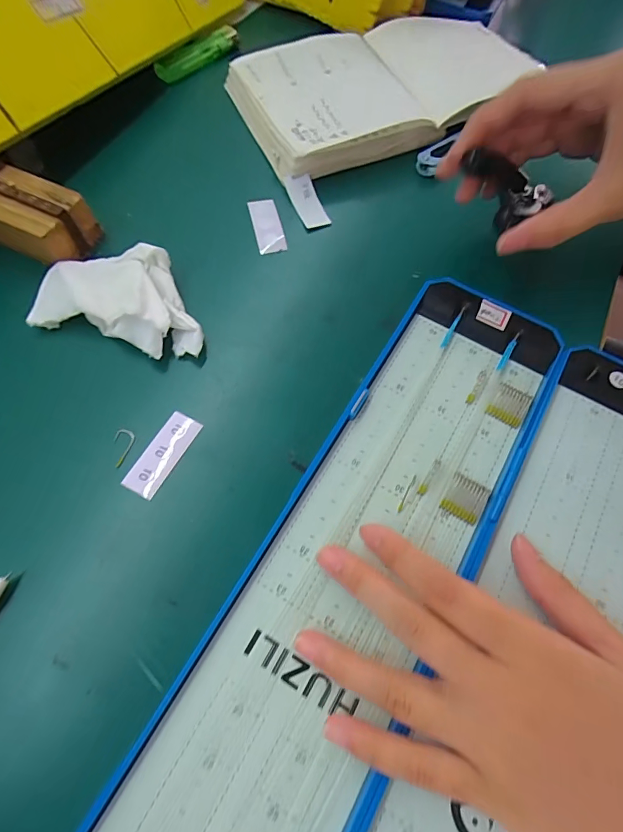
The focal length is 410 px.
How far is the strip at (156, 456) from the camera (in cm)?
21.7
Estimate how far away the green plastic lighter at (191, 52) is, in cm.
34.0
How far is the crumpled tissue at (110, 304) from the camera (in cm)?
24.5
